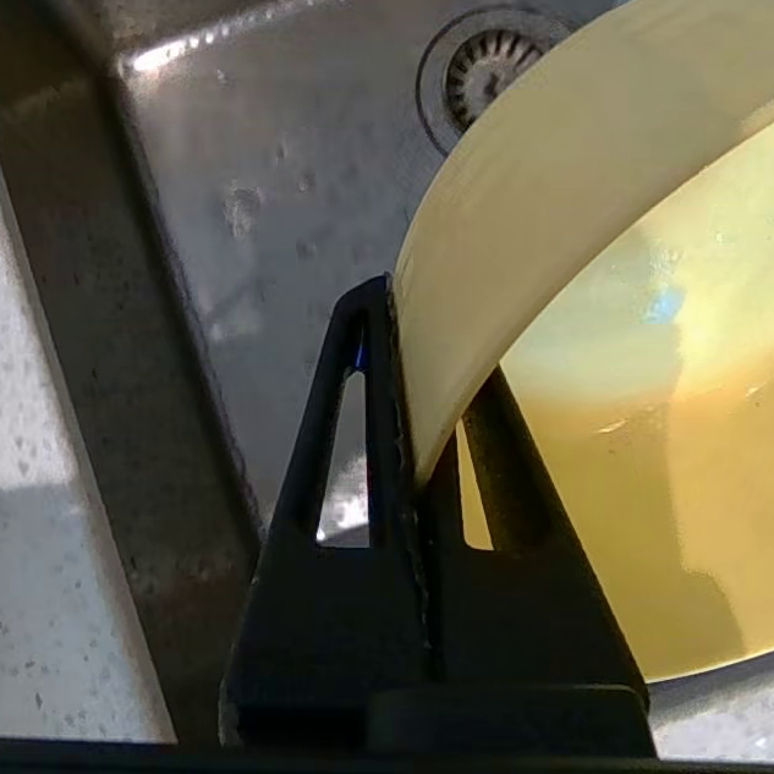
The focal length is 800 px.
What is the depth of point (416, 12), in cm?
47.5
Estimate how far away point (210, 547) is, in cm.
35.0
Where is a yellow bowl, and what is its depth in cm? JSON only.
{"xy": [752, 237], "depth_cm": 14.8}
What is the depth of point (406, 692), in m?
0.066
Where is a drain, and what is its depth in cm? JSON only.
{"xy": [487, 48], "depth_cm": 47.6}
